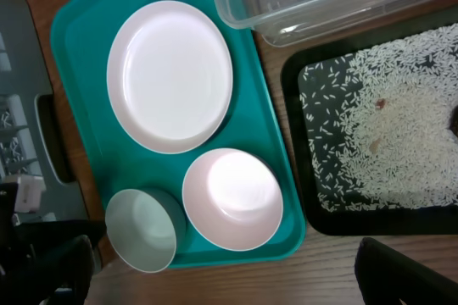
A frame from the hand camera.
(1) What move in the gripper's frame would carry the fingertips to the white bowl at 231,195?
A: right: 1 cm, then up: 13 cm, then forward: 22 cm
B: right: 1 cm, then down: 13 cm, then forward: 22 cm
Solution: B: right: 1 cm, then down: 13 cm, then forward: 22 cm
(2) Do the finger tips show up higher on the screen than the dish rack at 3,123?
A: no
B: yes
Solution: A: no
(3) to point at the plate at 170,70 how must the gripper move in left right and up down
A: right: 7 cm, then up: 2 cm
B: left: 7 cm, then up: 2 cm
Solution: B: left: 7 cm, then up: 2 cm
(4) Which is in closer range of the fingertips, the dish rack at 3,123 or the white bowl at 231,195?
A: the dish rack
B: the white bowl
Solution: B: the white bowl
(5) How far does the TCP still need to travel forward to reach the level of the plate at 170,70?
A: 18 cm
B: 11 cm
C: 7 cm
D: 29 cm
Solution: D: 29 cm
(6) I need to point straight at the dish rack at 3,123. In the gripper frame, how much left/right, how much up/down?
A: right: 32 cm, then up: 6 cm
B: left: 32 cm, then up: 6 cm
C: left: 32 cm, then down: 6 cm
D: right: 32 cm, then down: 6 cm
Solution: C: left: 32 cm, then down: 6 cm
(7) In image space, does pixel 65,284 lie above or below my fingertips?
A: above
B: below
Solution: B: below
